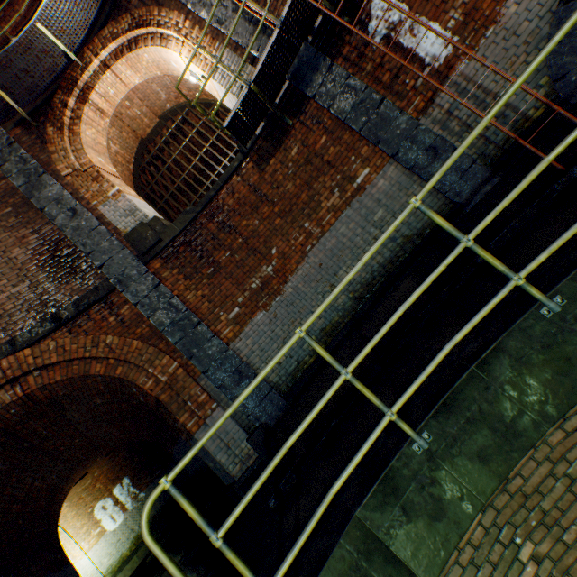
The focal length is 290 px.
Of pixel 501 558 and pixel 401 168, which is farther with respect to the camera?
pixel 401 168

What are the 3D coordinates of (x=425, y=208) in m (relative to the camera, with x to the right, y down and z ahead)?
(1.10, -0.64, 2.31)

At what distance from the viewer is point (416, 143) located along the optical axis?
507 centimetres

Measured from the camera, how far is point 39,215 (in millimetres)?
6324

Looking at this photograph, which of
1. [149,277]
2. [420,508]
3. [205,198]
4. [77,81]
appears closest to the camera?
[420,508]

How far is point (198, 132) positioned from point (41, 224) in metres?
7.04

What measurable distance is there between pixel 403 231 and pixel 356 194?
118 cm

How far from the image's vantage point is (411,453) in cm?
226

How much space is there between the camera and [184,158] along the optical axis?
1175cm

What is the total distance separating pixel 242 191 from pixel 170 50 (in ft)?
12.3

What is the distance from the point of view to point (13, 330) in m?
5.24

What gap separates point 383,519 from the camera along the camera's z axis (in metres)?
2.14

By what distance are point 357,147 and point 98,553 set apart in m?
20.9

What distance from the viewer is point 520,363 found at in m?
2.23

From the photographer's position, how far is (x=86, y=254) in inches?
236

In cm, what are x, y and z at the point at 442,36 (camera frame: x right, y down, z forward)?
(196, -321, 367)

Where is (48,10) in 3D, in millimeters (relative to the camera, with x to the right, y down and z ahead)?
(-5176, -5991, 6215)

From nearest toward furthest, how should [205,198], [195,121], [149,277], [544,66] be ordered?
1. [544,66]
2. [149,277]
3. [205,198]
4. [195,121]

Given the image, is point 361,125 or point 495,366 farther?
point 361,125

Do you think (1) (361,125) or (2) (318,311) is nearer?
(2) (318,311)

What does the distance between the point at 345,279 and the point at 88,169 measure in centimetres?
730

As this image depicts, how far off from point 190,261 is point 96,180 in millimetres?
3082

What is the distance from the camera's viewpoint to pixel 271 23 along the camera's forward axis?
5016mm
